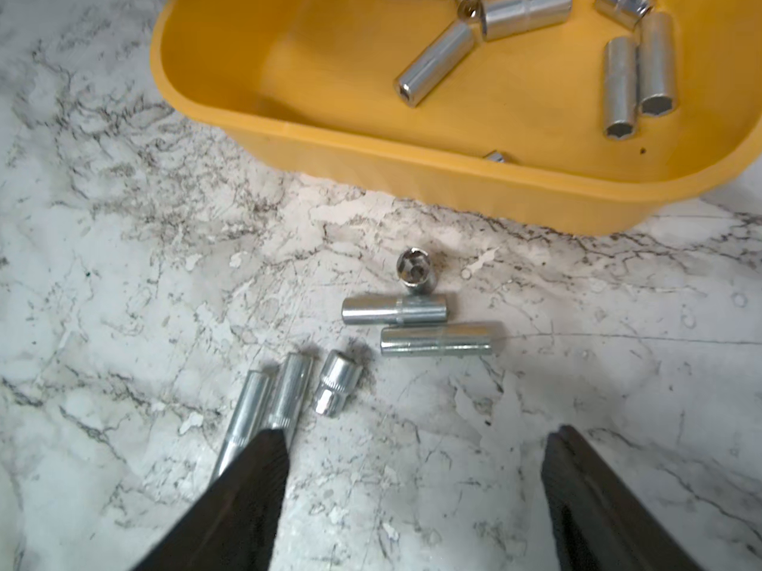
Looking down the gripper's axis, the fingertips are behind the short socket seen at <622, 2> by 0.174 m.
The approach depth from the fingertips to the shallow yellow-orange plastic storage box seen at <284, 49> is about 0.202 m.
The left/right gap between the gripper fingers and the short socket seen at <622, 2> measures 0.106 m to the right.
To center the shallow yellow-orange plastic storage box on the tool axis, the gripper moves 0.083 m to the left and 0.070 m up.
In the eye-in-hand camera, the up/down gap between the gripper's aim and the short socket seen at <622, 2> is 0.093 m up.
